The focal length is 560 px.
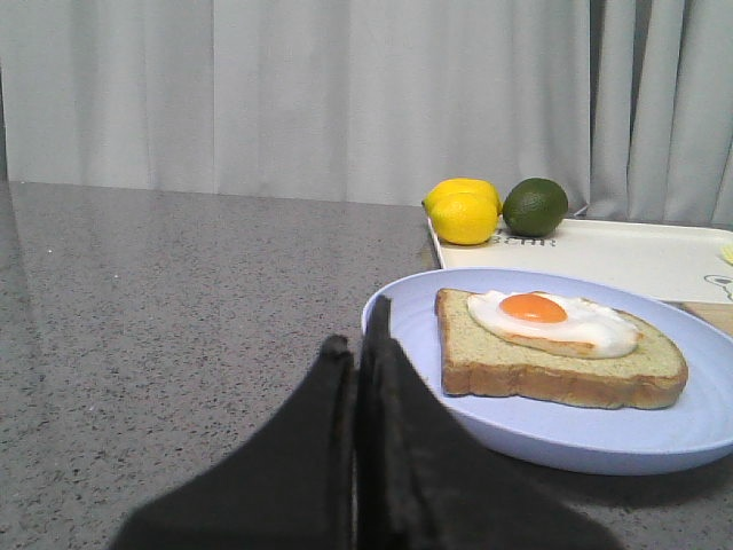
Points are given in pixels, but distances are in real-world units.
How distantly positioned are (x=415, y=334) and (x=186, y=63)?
540mm

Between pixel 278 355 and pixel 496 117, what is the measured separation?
527 mm

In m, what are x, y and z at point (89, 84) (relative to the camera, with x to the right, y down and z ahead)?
(-0.367, -0.218, 0.748)

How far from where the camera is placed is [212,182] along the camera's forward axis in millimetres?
788

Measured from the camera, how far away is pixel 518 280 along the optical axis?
1.444ft

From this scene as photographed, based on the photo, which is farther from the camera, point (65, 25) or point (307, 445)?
point (65, 25)

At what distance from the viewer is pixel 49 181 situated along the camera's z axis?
2.613 ft

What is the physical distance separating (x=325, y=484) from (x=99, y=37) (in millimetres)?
806

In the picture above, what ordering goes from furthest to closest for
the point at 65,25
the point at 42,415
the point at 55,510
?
the point at 65,25 > the point at 42,415 > the point at 55,510

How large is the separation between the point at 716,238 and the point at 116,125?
78.3 centimetres

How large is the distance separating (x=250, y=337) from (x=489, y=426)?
18.4 cm

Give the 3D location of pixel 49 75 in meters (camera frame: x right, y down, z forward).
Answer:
(-0.419, -0.230, 0.747)

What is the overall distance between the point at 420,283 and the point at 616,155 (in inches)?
19.25

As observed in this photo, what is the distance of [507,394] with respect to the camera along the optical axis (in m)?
0.311

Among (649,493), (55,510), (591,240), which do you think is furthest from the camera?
(591,240)

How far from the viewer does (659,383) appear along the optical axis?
307 millimetres

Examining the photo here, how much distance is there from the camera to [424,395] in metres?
0.094

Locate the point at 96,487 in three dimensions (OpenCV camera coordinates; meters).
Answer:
(-0.116, 0.102, 0.243)

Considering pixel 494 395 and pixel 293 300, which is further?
pixel 293 300

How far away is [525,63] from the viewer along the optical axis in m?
0.741

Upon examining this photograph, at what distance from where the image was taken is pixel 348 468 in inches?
3.17

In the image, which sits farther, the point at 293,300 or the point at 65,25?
the point at 65,25

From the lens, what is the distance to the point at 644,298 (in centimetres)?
40.0
